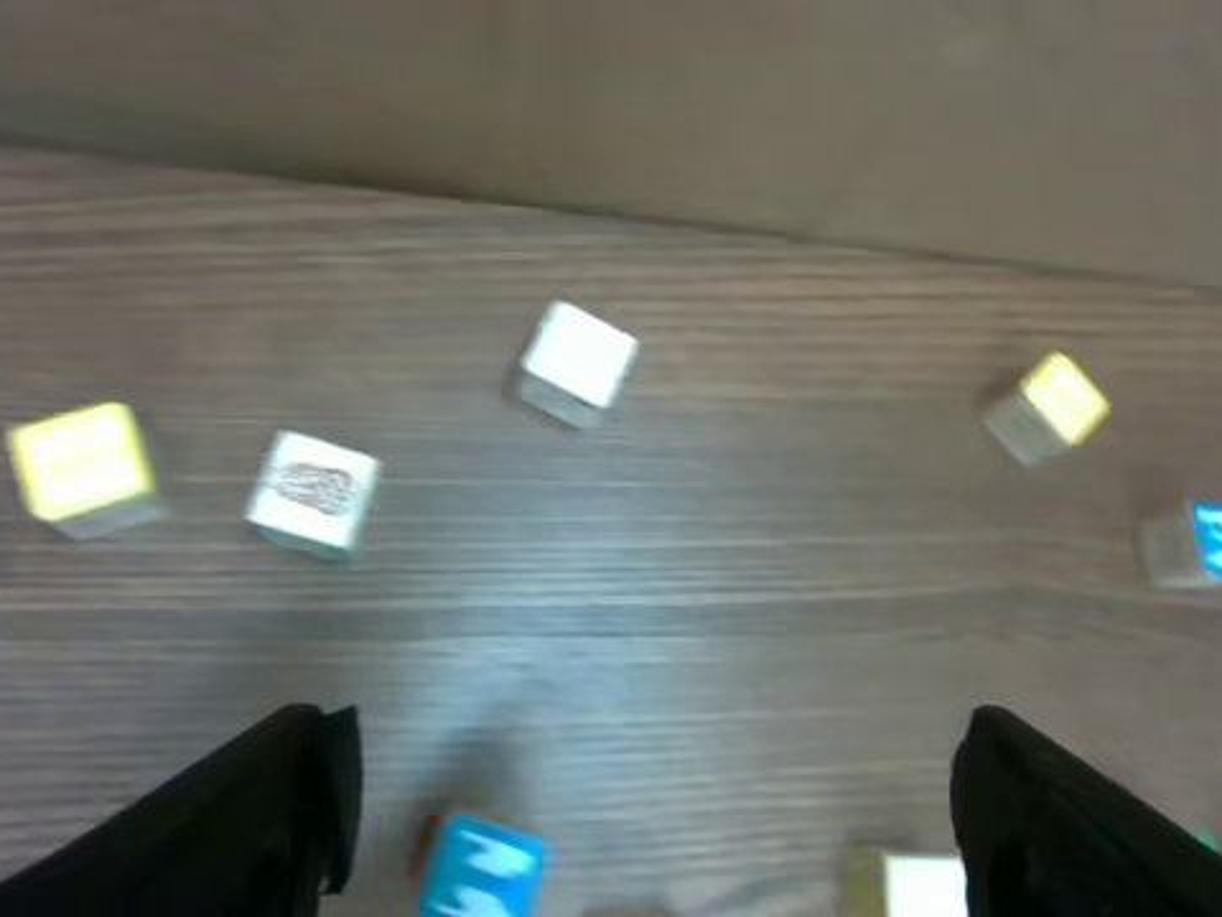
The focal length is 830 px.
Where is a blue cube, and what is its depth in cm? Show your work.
Location: (477, 864)
Endpoints: (426, 864), (540, 864)
Apparent span = 540 - 426 = 114 px
Actual span ~ 3.3 cm
Distance = focal length * actual span / apparent span = 830 * 3.3 / 114 = 24.0 cm
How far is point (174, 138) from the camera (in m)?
0.31
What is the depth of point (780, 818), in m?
0.29
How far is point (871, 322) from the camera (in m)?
0.37
